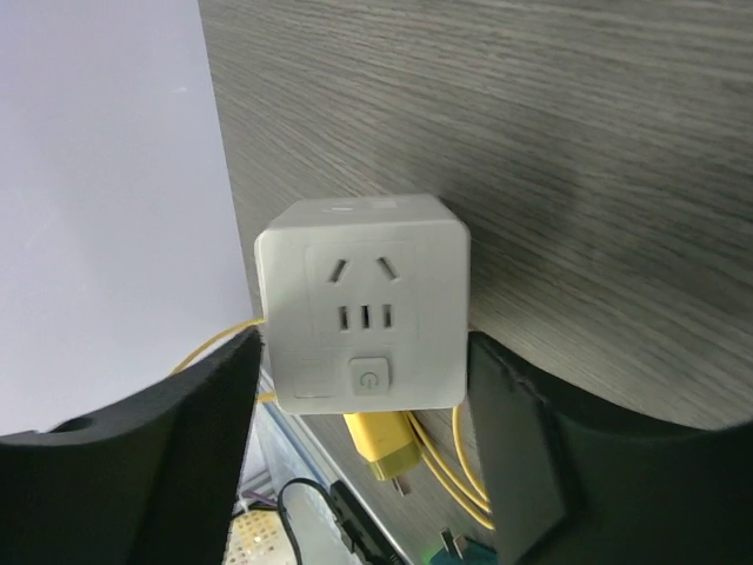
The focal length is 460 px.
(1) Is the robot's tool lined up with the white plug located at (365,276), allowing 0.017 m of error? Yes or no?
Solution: no
